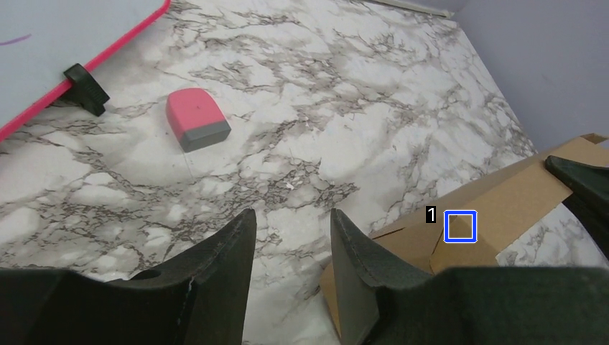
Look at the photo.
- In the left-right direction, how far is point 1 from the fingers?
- 9.2 centimetres to the right
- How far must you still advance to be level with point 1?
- 0.7 centimetres
